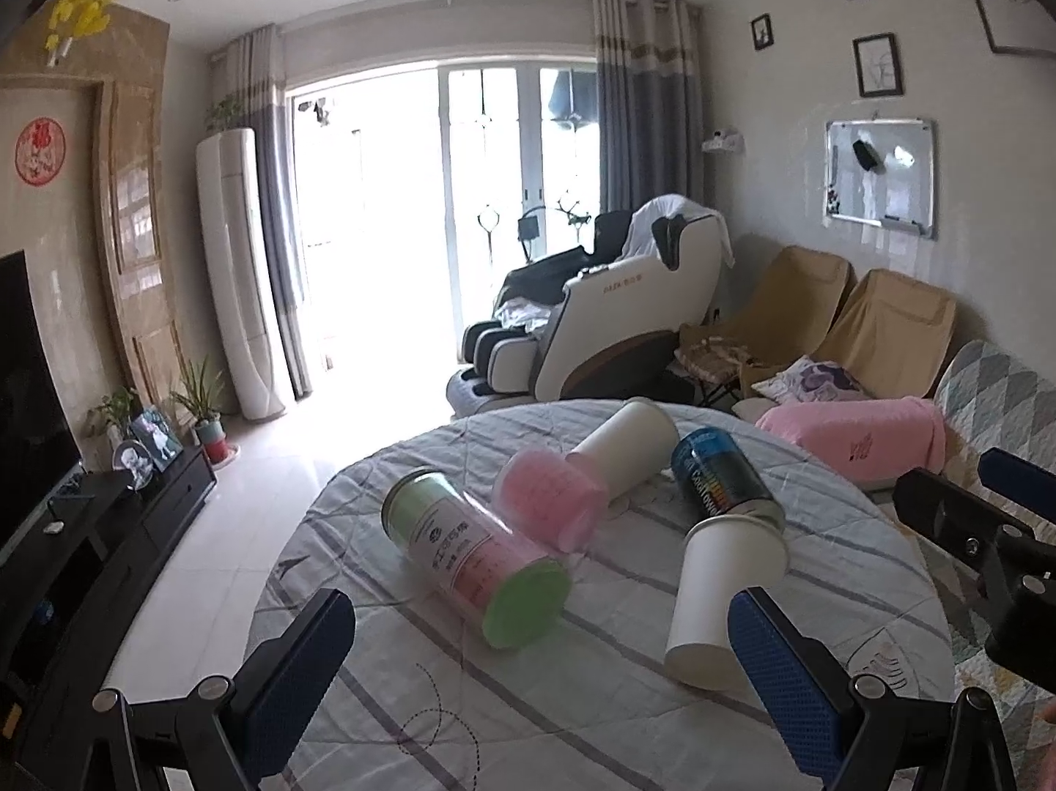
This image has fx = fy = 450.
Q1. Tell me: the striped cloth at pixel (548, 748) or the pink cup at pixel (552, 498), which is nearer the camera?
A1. the striped cloth

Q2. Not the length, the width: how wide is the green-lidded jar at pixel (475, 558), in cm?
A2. 5.7 cm

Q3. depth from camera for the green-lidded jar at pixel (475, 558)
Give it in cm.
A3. 25.0 cm

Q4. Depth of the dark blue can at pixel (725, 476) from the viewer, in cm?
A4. 31.8 cm

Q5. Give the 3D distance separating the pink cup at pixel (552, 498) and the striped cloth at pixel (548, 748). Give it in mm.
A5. 172 mm

